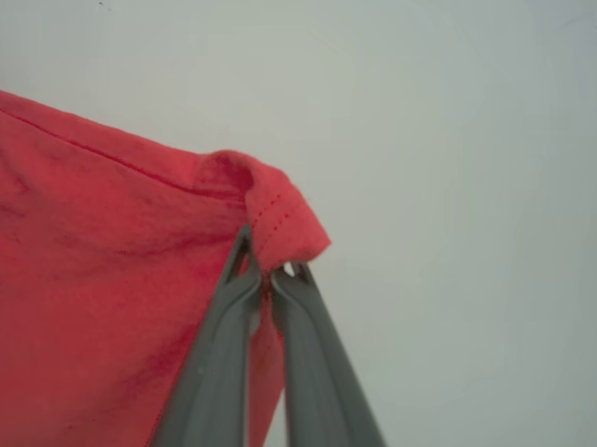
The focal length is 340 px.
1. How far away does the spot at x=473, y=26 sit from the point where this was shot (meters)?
Roughly 0.247m.
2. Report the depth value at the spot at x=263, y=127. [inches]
Roughly 10.0in.
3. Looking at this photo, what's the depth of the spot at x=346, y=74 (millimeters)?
Roughly 251mm.
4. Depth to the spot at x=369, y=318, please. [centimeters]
Roughly 26.8cm.
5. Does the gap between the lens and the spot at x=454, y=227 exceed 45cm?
Nope.
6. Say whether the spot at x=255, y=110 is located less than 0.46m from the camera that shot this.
Yep.
